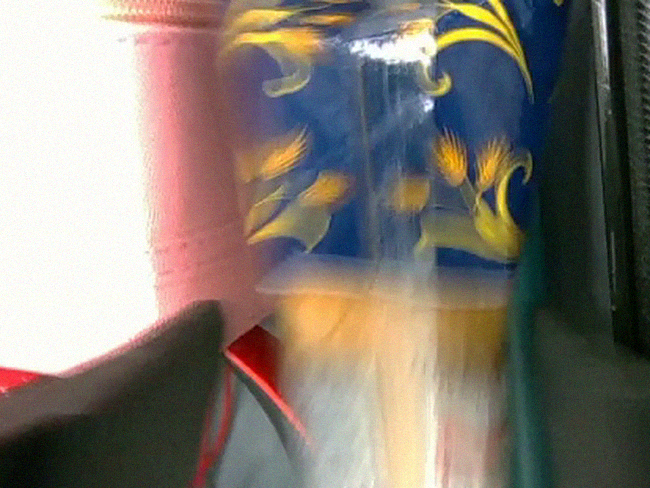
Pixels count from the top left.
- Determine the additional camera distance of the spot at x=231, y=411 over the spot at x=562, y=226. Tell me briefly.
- I'd say 13.8 centimetres.
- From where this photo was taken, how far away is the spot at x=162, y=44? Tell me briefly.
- The camera is 15.8 centimetres from the spot at x=162, y=44.
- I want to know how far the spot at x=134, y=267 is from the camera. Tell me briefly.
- I'd say 16.8 centimetres.
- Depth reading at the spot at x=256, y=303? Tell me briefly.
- 20.5 centimetres, roughly.
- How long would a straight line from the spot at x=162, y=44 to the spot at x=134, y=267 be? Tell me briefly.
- That's roughly 5.8 centimetres.
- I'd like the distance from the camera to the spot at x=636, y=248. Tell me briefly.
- The depth is 11.6 centimetres.
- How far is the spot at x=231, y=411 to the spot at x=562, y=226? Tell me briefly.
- Somewhere around 20.7 centimetres.
